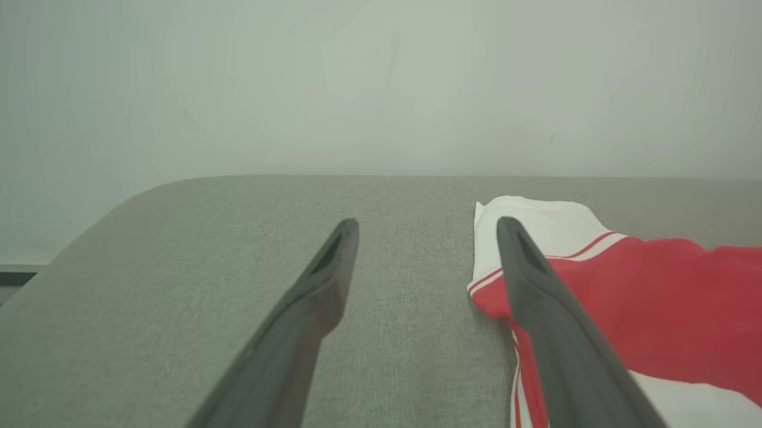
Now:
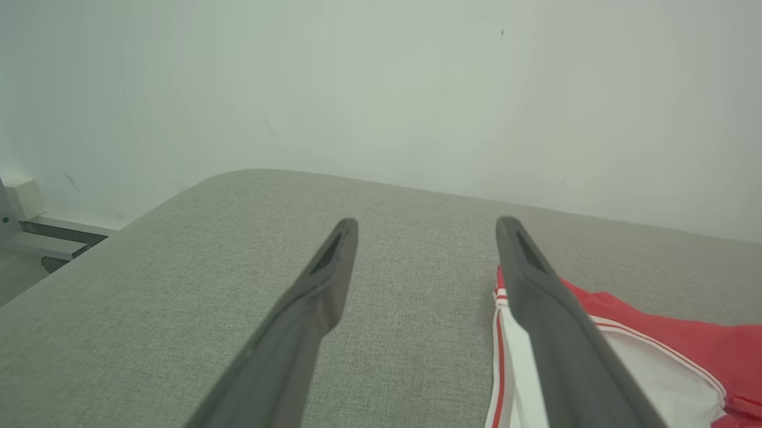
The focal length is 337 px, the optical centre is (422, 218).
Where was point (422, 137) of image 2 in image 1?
[383, 106]
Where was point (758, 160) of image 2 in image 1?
out of view
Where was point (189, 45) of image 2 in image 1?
[68, 32]
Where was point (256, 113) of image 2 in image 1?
[173, 106]
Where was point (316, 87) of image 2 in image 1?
[239, 61]
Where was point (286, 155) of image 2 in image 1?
[223, 151]
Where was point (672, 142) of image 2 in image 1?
[678, 74]
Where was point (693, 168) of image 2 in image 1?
[702, 102]
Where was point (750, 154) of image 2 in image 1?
out of view
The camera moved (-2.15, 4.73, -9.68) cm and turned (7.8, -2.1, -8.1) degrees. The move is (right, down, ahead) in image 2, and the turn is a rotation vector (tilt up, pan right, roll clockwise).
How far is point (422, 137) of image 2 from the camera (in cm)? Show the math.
Match in image 1: (383, 106)
Lens distortion: small
Corrected for the turn = (383, 106) rotated by (-7.8, 2.1, 8.1) degrees = (409, 152)
Parallax in y = 152 - 137 = 15 px
Pixels from centre = 152 - 218 = -66 px
Depth = (focal length * move down - pixels from centre * move ahead) / parallax = (337 * 4.73 - (-66) * (-9.68)) / 15 = (1594.01 - 638.88) / 15 = 955.13 / 15 = 63.7 cm
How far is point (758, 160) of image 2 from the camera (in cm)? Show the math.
Match in image 1: out of view, so can't triangulate
Depth ~ 63.5 cm
